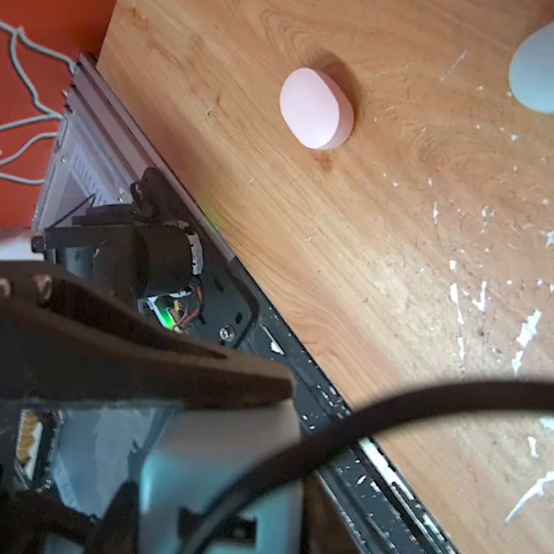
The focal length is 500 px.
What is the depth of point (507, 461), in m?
0.29
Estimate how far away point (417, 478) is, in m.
0.33
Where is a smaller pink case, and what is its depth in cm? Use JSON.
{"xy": [318, 105], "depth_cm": 34.8}
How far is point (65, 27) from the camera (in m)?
0.61
